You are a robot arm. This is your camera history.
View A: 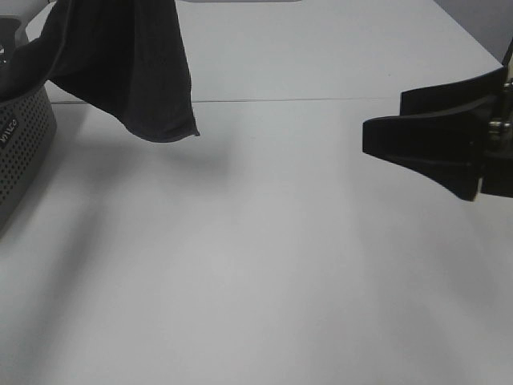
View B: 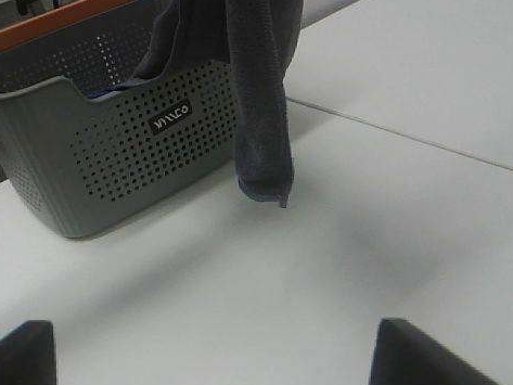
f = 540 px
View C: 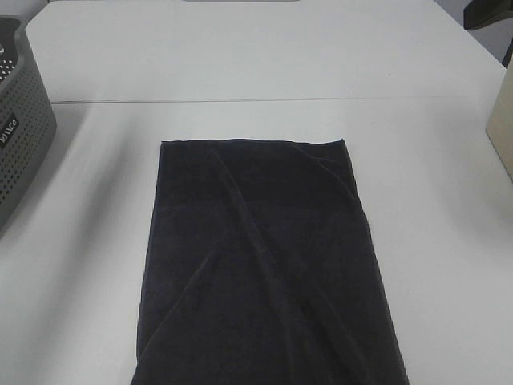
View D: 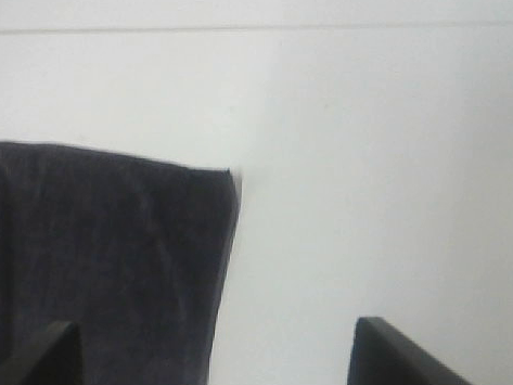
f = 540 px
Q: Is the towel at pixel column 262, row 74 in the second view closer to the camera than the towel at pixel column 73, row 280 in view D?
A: Yes
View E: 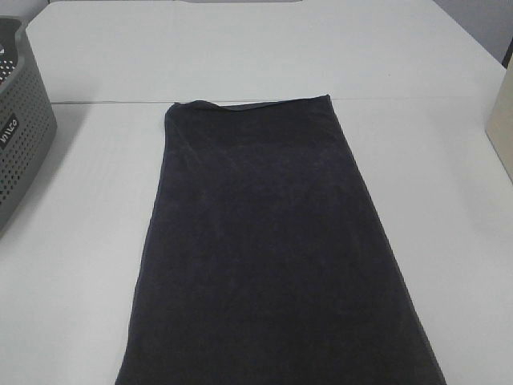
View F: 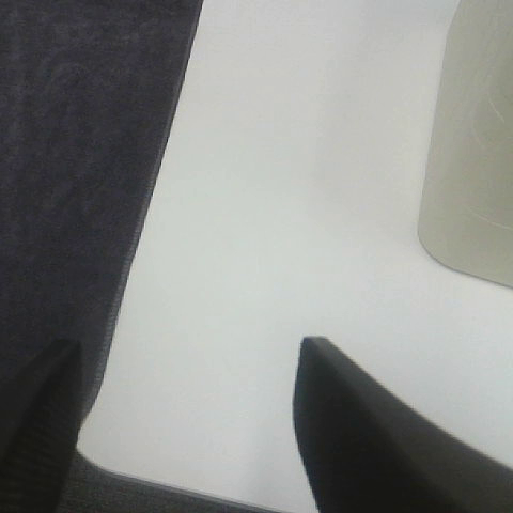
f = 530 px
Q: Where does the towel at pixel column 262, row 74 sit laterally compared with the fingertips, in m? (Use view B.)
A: right 0.035
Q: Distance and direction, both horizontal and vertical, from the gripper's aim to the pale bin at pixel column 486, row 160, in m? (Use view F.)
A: right 0.174, up 0.004
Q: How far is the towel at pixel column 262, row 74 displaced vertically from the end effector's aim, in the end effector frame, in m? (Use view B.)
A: up 0.035
